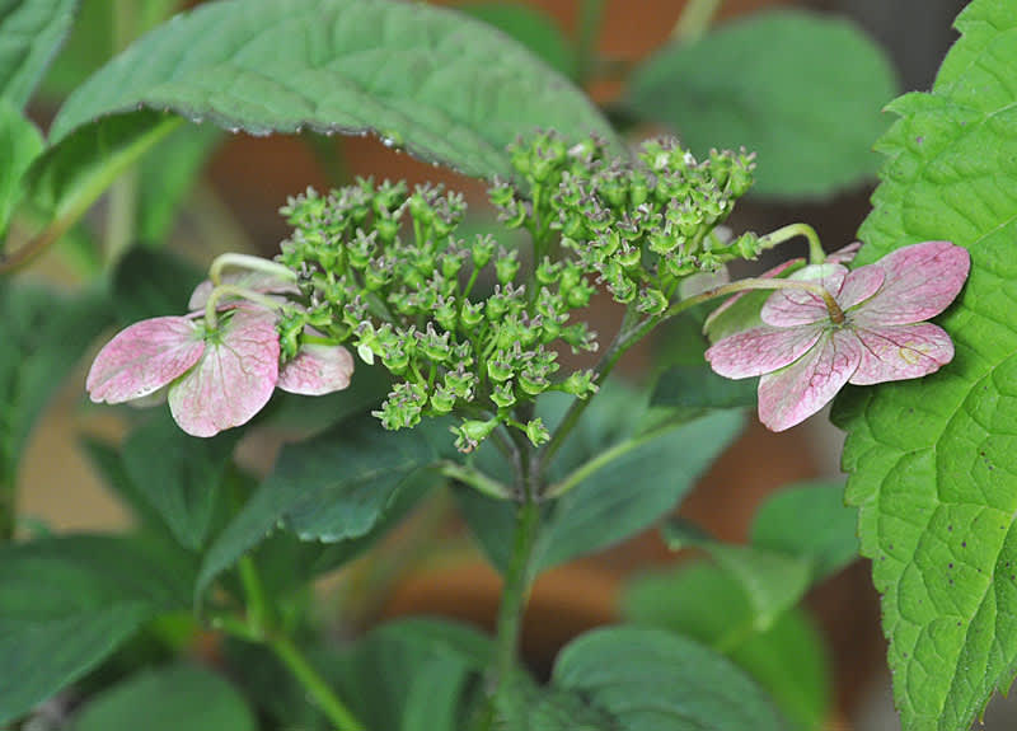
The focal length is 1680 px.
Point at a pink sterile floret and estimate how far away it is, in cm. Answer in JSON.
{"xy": [848, 343], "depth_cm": 16.6}
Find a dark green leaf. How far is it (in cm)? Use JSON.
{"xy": [777, 97], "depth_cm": 30.6}
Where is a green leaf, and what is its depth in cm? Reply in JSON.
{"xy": [607, 477], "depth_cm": 24.7}
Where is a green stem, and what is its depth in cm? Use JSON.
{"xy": [760, 286], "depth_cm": 16.7}
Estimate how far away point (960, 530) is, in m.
0.162
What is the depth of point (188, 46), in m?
0.193
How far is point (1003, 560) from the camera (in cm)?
16.0
